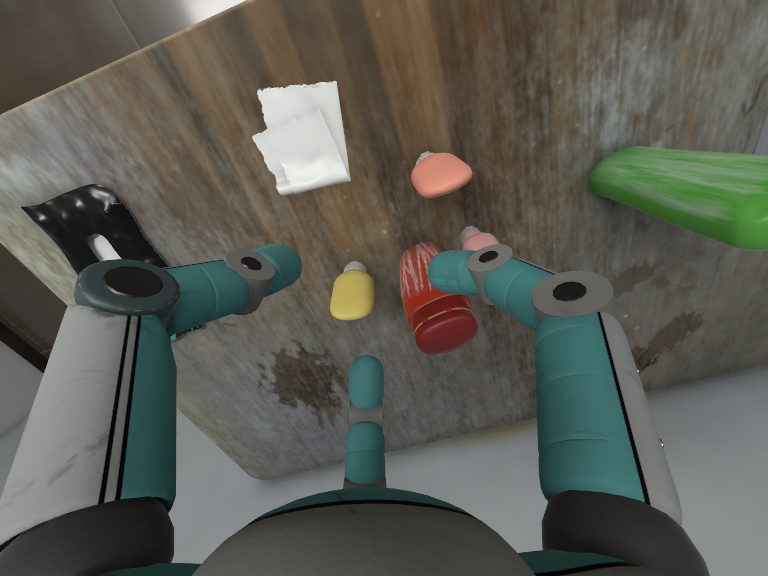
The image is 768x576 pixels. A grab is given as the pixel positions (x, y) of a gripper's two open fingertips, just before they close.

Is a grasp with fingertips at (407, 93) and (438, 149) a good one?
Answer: No

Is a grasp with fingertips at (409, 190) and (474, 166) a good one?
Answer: Yes

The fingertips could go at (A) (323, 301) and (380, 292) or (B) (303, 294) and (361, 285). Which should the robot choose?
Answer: A

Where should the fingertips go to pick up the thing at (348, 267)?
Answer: [[326, 299], [378, 298]]

